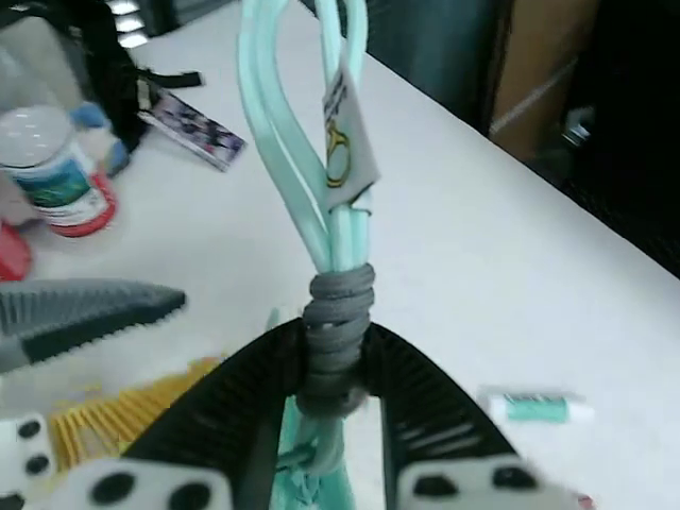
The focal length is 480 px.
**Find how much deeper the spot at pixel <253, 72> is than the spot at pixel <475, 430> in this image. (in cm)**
My estimate is 3.6 cm.

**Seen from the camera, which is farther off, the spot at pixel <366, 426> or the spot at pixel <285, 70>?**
That would be the spot at pixel <285, 70>.

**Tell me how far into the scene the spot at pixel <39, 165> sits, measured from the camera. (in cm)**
Around 36.9 cm.

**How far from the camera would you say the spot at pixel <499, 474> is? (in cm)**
7.9 cm, roughly.

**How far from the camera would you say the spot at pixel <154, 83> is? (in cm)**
Its depth is about 54.0 cm.

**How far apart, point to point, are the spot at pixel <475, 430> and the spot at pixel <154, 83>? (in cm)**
About 55.8 cm apart.

